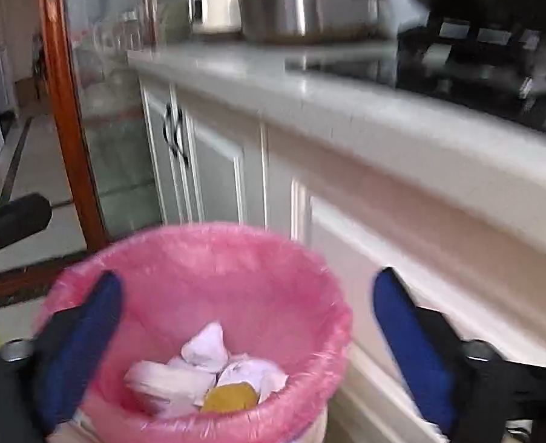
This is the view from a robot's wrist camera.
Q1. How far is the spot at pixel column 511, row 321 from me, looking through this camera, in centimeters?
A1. approximately 23 cm

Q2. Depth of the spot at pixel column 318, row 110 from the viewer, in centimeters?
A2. approximately 31 cm

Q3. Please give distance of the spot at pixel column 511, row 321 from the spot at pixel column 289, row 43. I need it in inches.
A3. approximately 28 in

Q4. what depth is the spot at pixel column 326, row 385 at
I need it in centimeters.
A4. approximately 23 cm

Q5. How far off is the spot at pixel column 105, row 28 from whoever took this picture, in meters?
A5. approximately 1.05 m

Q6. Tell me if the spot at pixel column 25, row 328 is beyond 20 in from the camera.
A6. yes

